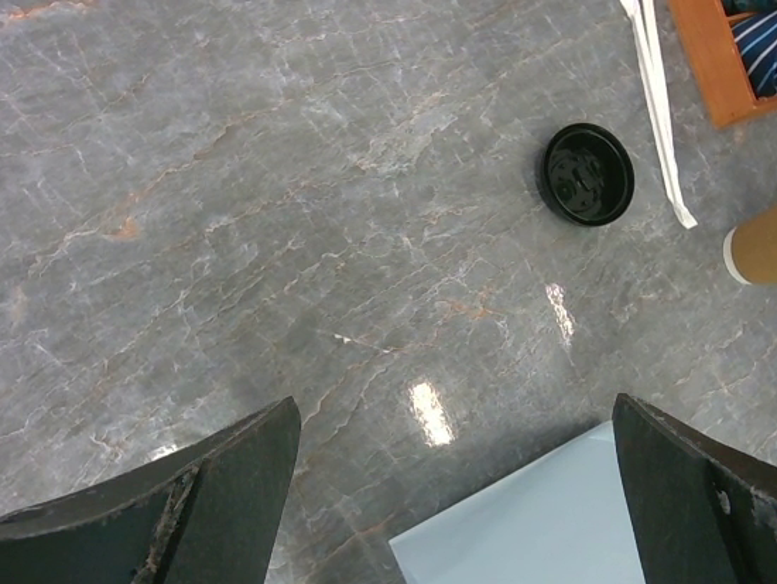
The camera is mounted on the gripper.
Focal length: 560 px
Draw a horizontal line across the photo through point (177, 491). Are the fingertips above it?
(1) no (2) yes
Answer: 2
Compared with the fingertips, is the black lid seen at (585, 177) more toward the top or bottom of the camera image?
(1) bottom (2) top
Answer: 2
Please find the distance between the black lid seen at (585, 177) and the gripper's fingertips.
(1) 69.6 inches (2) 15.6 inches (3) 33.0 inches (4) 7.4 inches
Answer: 2
